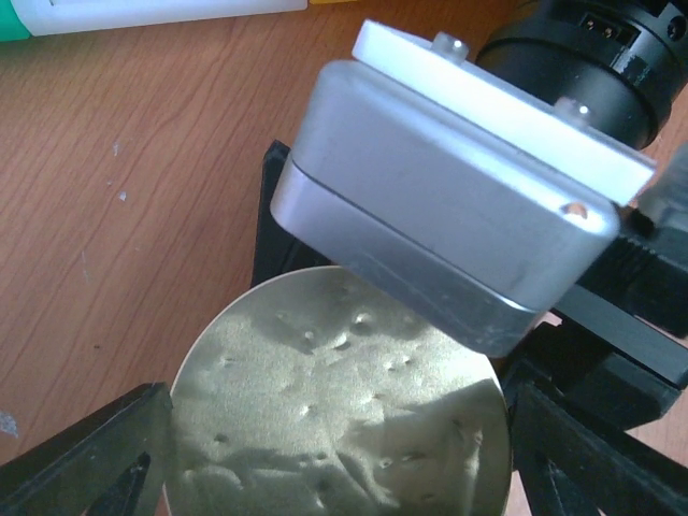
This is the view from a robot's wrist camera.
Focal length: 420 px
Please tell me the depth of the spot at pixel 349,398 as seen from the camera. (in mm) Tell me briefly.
100 millimeters, roughly.
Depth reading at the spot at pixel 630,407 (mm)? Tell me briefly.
Roughly 100 millimeters from the viewpoint.
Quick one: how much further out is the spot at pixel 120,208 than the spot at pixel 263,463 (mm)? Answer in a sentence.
Depth difference is 89 millimeters.
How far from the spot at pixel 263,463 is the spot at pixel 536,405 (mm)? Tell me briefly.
About 61 millimeters.
